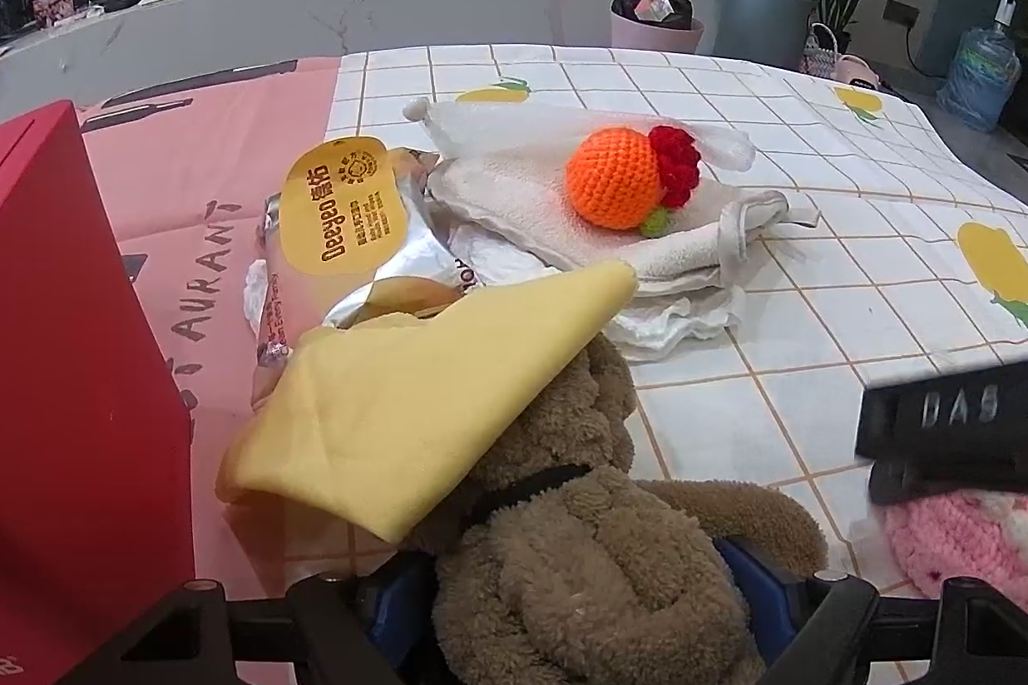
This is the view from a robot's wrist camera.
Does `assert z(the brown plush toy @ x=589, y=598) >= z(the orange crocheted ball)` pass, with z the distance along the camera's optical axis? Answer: no
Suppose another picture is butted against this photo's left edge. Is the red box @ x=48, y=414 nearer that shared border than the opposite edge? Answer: yes
